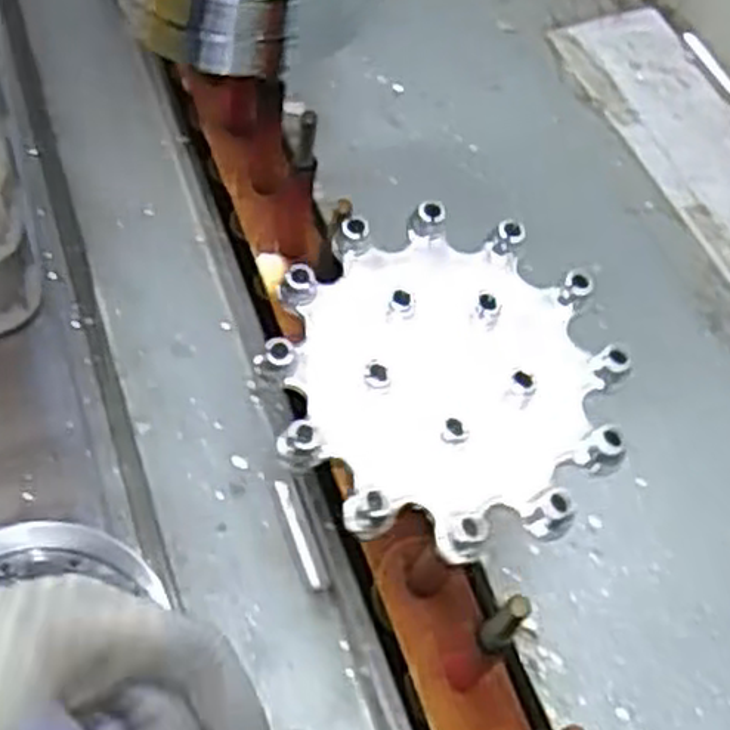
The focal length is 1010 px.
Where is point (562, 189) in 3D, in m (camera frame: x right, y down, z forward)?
(0.137, -0.126, 0.722)

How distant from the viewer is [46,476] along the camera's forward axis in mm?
756

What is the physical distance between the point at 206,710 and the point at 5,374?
0.501 metres

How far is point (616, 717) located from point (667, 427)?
16.8 centimetres

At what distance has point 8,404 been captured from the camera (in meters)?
0.779

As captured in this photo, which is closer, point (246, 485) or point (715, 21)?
point (246, 485)

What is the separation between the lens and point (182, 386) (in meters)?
0.614

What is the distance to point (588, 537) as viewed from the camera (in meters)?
0.614

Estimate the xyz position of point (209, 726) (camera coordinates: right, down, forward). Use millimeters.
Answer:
(-53, 116, 356)

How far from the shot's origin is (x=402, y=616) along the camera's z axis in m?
0.559

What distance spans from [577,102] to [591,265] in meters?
0.142

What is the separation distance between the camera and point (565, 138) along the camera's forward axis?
2.427ft

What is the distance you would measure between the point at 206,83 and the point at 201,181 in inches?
2.78

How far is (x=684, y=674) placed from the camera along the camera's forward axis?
0.591 metres

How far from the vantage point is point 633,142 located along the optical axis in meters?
0.752

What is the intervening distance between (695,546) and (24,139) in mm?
628

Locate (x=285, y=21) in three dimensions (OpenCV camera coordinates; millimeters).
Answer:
(-39, -172, 487)

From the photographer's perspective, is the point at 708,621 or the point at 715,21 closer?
the point at 708,621

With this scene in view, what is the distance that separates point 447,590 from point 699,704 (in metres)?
0.141

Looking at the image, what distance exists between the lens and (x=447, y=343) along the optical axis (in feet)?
1.477
